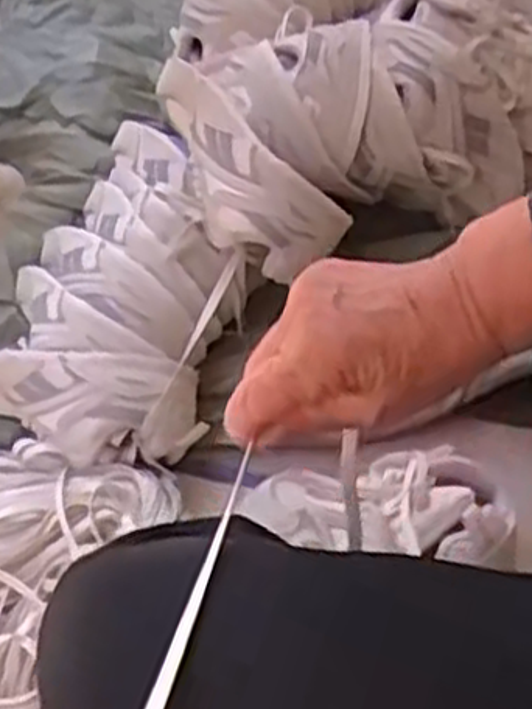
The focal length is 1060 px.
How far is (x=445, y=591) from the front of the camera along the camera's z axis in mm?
427

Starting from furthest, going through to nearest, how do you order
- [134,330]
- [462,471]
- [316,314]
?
[134,330] > [462,471] > [316,314]

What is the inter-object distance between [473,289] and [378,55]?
0.56m

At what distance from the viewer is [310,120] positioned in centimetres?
88.1

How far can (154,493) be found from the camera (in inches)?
33.49

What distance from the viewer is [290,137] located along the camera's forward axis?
0.88 metres

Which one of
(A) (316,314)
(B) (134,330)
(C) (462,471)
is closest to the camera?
(A) (316,314)

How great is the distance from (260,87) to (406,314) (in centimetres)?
50.7

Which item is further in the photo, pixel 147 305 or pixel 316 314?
pixel 147 305

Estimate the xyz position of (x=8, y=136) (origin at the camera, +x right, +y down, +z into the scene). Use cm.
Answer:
(-29.4, -25.0, 118.8)

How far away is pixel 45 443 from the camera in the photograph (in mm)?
875

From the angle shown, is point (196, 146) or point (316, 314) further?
point (196, 146)

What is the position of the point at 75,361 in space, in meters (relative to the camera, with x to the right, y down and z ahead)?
(-0.156, 0.006, 0.864)

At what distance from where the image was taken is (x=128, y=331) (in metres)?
0.88

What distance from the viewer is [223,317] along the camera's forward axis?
3.199ft

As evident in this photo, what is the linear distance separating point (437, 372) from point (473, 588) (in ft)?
0.28

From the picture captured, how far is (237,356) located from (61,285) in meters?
0.18

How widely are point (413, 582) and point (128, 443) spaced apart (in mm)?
475

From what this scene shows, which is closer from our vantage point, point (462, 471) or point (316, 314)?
point (316, 314)

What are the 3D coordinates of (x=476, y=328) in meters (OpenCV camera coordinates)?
(0.082, -0.010, 0.423)

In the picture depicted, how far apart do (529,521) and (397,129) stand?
35.5 cm

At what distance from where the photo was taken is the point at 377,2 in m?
1.22

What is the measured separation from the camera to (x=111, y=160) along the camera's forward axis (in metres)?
1.09
